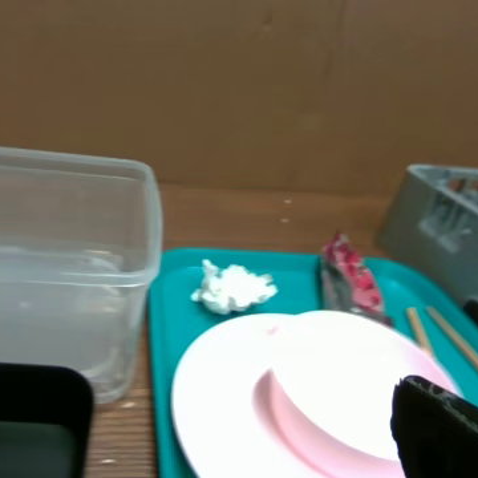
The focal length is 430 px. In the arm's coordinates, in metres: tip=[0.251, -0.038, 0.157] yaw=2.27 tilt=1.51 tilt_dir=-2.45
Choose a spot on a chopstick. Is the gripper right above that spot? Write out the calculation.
Chopstick: at (477, 360)
Where the gripper would land: below the image
Offset right in the image ≈ 0.282 m
Offset up in the image ≈ 0.207 m
Image right, in the arm's axes = (cos(yaw), sin(yaw)) = (cos(2.27), sin(2.27)) = (-0.644, 0.765)
Image up, in the arm's axes = (-sin(yaw), cos(yaw)) = (-0.765, -0.644)
Move = offset right × image right + offset up × image up = 0.282 × (-0.644, 0.765) + 0.207 × (-0.765, -0.644) = (-0.340, 0.082) m
Goal = tip + move = (0.251, -0.038) + (-0.340, 0.082) = (-0.089, 0.044) m
Length of the move = √((-0.340)² + 0.082²) = 0.350 m
Lined up (within 0.02 m)? 0.350 ≥ 0.02, so no
